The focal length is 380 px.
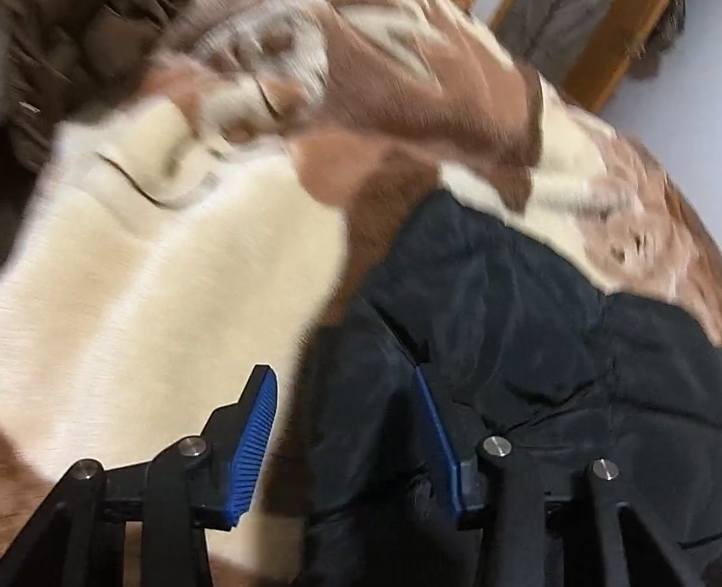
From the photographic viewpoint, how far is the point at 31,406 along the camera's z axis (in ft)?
0.451

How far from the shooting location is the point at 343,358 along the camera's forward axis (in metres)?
0.152

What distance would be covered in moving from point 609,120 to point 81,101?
278.9 cm

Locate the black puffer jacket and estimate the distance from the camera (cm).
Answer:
[550,345], 16.0 cm

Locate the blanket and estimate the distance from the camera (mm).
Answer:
(151,283), 191 mm

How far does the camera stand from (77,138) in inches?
9.13

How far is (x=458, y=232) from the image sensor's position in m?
0.187

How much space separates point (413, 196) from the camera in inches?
12.80

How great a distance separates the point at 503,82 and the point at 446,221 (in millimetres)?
372

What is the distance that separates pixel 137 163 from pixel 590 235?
0.529m

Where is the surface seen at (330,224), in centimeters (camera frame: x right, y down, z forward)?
(-2.3, -5.3, 28.3)

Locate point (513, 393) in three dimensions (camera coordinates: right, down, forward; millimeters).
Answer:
(66, 44, 151)

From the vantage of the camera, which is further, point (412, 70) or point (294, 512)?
point (412, 70)

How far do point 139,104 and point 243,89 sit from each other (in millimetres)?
92

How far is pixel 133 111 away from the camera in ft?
0.766

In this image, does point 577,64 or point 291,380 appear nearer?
point 291,380

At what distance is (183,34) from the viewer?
32.7 centimetres

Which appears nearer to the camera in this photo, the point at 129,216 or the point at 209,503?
the point at 209,503

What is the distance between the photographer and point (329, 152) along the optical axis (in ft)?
1.058
